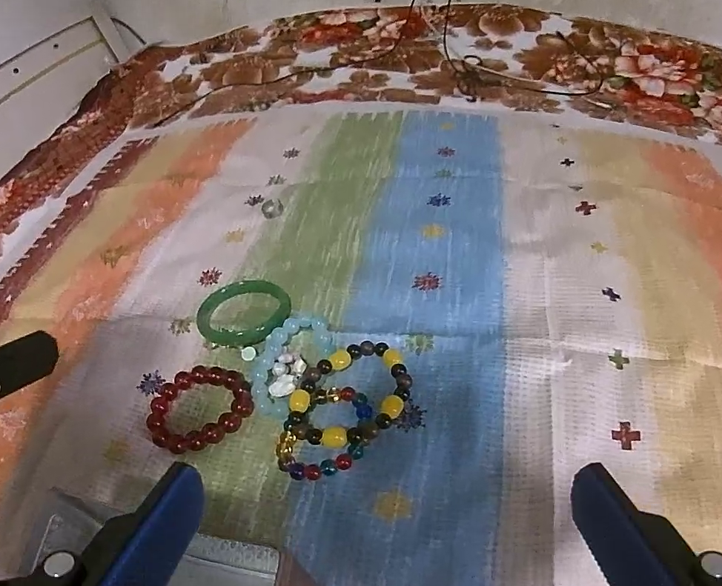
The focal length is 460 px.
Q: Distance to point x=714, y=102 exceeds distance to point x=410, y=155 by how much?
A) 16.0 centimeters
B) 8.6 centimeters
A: B) 8.6 centimeters
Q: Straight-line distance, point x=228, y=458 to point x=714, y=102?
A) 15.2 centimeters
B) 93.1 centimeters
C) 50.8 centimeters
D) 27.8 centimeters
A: B) 93.1 centimeters
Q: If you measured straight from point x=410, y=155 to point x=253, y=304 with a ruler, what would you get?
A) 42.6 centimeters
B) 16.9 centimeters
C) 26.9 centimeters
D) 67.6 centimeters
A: C) 26.9 centimeters
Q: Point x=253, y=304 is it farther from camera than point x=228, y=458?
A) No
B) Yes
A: B) Yes
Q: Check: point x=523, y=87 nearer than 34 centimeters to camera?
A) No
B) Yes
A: A) No
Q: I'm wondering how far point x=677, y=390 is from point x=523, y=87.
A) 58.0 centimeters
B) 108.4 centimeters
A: A) 58.0 centimeters
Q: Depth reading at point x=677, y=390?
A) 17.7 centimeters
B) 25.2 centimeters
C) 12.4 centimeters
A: B) 25.2 centimeters
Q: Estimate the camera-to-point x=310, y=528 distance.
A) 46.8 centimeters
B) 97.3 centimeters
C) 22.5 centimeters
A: C) 22.5 centimeters
